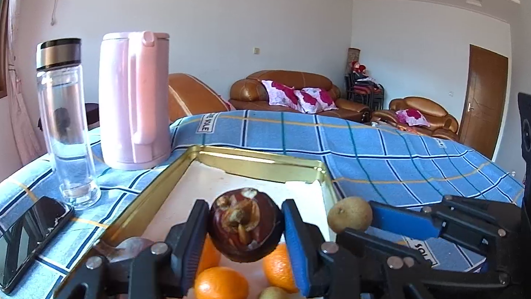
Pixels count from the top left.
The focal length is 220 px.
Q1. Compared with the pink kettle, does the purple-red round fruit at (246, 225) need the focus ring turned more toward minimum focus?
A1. yes

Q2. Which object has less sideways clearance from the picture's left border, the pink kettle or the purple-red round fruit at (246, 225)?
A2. the pink kettle

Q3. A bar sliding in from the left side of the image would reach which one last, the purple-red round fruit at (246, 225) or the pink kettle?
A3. the purple-red round fruit

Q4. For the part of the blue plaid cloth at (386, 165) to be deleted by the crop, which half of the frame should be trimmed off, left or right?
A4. right

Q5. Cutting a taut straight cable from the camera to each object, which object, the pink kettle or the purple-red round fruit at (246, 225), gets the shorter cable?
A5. the purple-red round fruit

